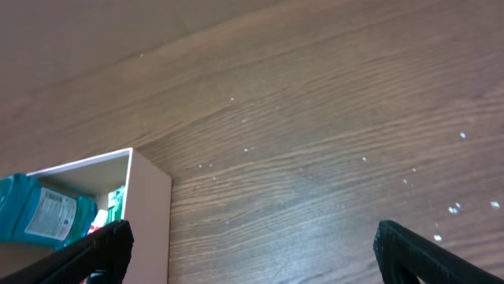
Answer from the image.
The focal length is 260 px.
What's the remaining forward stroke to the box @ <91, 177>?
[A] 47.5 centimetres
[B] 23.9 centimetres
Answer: [B]
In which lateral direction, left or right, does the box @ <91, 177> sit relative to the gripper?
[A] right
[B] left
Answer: [B]
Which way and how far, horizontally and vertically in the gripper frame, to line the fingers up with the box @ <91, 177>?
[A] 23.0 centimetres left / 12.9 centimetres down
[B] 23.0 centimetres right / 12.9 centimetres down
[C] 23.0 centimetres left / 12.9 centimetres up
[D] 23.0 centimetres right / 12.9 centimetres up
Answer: [A]
